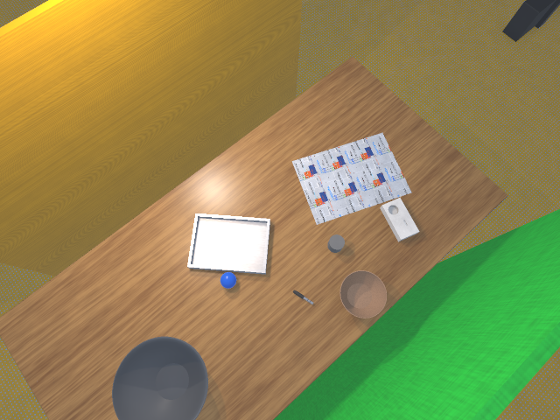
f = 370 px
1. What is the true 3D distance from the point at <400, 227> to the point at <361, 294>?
~0.212 m
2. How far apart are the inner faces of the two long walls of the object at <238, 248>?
~0.136 m
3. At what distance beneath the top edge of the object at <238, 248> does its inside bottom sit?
~0.017 m
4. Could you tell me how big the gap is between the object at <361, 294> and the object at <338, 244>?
~0.071 m
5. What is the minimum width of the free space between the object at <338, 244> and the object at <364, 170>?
~0.052 m
